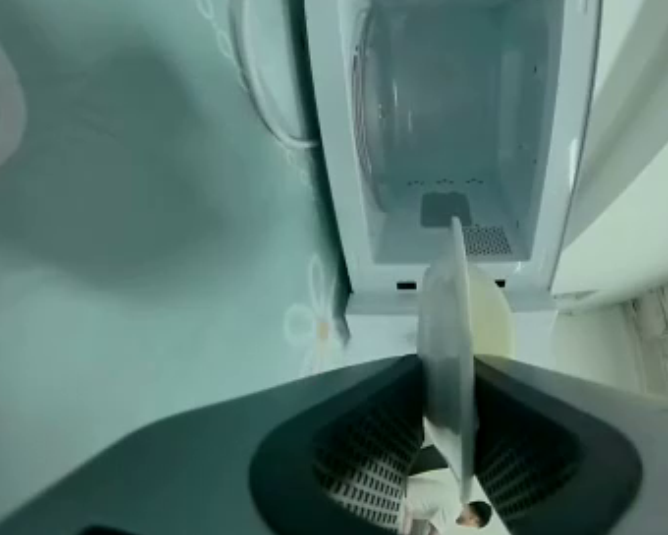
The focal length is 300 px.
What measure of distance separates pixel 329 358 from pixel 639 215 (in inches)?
47.70

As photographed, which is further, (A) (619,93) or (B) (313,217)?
(A) (619,93)

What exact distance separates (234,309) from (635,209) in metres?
1.228

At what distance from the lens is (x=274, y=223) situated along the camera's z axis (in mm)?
232

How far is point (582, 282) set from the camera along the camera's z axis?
1.613 meters

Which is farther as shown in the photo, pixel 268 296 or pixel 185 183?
pixel 268 296

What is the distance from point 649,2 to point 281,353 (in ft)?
2.808

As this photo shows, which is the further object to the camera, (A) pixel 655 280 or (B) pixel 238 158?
(A) pixel 655 280

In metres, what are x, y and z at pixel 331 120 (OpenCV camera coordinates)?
(-0.008, -0.124, 0.241)

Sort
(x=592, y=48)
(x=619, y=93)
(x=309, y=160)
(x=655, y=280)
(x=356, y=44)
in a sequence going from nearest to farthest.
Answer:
(x=592, y=48)
(x=356, y=44)
(x=309, y=160)
(x=619, y=93)
(x=655, y=280)

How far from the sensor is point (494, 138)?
41.0cm

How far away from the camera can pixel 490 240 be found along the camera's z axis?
0.312 m

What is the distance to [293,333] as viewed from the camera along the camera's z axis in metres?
0.263

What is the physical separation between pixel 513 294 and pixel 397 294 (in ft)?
0.437

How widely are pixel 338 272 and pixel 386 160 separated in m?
0.173

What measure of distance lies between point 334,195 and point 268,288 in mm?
113

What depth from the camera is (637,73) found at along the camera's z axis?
0.368m

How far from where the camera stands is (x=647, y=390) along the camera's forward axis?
1960 millimetres

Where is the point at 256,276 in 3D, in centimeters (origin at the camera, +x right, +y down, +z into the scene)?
(-5.3, 0.6, 21.3)

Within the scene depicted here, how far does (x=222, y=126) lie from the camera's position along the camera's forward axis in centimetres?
16.7

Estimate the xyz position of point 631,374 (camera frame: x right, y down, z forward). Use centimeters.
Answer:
(297.6, 134.2, 209.8)

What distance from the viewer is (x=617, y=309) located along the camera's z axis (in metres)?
2.359

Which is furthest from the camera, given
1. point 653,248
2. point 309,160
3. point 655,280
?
point 655,280
